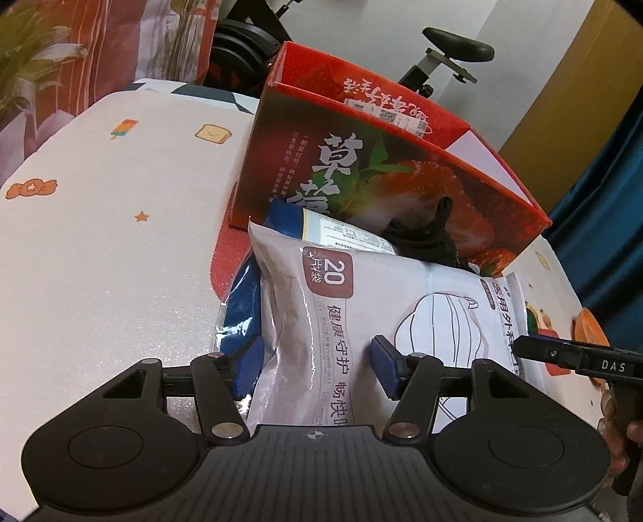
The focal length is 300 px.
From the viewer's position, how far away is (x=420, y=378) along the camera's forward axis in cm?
8.2

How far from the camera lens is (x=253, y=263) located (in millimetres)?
160

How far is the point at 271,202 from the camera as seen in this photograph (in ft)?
0.71

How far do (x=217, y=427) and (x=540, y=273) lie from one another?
596 millimetres

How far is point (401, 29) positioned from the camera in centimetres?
83.5

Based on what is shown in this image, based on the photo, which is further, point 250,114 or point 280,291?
point 250,114

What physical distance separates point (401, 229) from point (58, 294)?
0.26 meters

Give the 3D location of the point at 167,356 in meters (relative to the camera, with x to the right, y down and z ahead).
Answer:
(-0.089, 0.052, 0.159)

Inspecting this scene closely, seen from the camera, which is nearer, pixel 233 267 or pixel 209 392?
pixel 209 392

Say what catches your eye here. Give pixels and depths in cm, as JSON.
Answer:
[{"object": "red strawberry box", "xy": [386, 181], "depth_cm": 20.7}, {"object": "desk", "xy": [101, 241], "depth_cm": 18.3}, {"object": "black dotted glove", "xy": [426, 237], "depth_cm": 21.7}]

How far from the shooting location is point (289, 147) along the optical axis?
0.19m

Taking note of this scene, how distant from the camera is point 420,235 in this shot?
220mm

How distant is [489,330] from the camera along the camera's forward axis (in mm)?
194

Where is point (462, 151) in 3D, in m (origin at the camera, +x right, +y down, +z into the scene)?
(0.215, -0.175, 0.380)

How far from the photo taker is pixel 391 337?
153mm

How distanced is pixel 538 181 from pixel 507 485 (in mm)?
970

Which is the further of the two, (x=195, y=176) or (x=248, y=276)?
(x=195, y=176)

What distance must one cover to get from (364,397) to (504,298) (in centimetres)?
17.3
